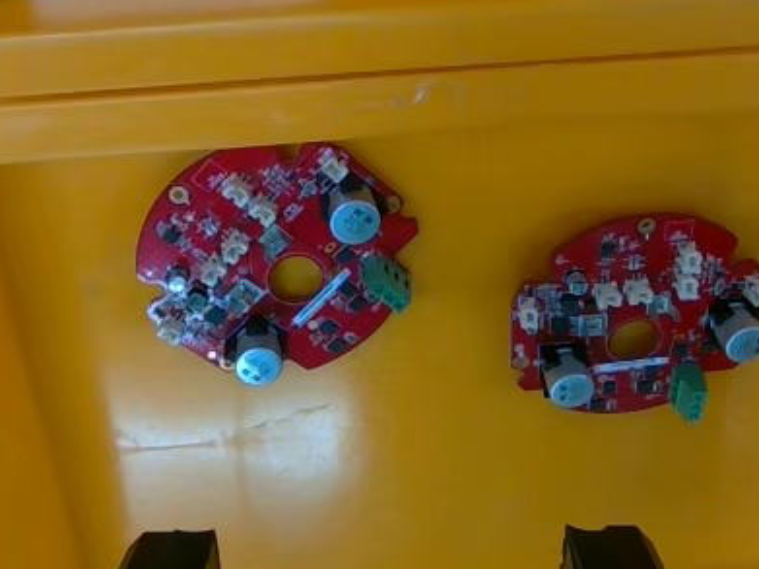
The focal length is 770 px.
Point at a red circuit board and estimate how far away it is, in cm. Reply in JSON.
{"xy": [193, 226], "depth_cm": 25.0}
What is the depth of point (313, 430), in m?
0.30
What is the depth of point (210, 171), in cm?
24.3
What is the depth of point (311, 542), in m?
0.32
